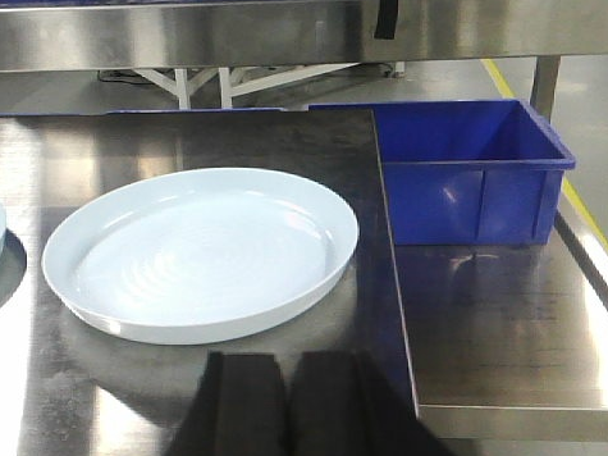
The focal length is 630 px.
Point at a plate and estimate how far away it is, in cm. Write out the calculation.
Pixel: (200, 255)
Edge pixels: (46, 278), (357, 234)
Span in the image = √((357 - 46)² + (278 - 234)²) = 314 px
True span ≈ 17.6 cm
Distance = focal length × true span / span in the image = 630 × 17.6 / 314 = 35.3 cm
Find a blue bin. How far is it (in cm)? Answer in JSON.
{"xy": [484, 150], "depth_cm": 133.0}
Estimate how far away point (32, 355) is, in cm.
31.9
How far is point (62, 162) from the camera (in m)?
0.537
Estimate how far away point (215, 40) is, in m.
0.591
